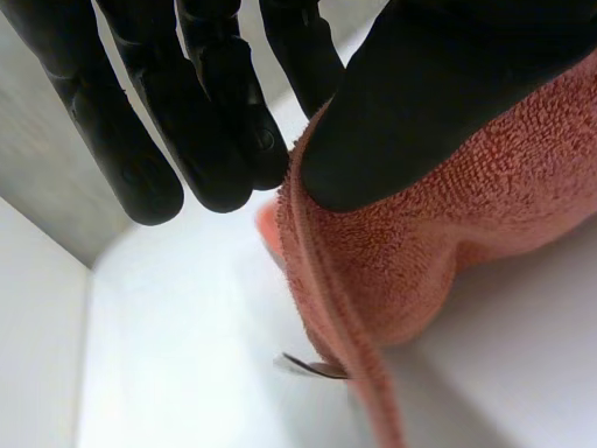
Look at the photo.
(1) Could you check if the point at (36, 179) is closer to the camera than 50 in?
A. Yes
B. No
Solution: A.
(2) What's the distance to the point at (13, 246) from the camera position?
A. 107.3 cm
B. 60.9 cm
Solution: B.
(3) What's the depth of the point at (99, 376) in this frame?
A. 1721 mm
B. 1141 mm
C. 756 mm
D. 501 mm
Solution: D.
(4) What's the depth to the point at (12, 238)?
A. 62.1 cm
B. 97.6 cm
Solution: A.
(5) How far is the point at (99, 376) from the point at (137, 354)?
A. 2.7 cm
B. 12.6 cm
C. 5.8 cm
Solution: C.
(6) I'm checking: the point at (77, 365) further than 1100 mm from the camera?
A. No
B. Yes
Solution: A.
